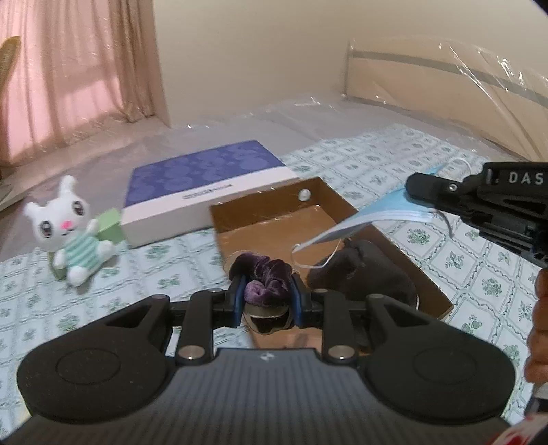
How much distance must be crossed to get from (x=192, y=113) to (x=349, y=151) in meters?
0.852

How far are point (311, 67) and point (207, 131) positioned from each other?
88.2 cm

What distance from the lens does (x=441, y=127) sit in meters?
1.007

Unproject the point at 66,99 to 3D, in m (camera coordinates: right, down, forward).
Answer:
(-1.455, -0.853, 1.267)

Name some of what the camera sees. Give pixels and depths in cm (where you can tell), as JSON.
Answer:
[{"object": "purple velvet scrunchie", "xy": [261, 277]}, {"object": "green floral cover", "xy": [445, 259], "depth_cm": 35.7}, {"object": "white plush bunny", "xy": [71, 225], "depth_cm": 34.8}, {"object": "flat blue-and-white box", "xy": [209, 185], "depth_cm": 50.1}, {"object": "green block", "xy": [109, 224], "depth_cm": 44.4}, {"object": "mask", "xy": [373, 213]}]

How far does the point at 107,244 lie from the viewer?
15.65 inches

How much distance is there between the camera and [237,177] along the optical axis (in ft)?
1.681

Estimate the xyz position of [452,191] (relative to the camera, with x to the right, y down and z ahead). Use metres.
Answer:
(0.102, -0.014, 0.114)

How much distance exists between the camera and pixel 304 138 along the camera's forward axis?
0.853 m

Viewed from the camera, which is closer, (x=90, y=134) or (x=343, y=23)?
(x=343, y=23)

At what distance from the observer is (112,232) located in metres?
0.445

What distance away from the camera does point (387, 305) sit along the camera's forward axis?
8.6 cm

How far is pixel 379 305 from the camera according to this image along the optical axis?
8.5 cm

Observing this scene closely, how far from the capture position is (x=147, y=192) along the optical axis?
49.8cm

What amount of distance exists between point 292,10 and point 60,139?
1.809 meters

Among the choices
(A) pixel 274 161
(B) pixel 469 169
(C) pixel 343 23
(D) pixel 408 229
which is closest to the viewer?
(D) pixel 408 229

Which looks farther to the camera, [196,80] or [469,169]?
[196,80]

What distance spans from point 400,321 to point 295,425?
6.0 cm
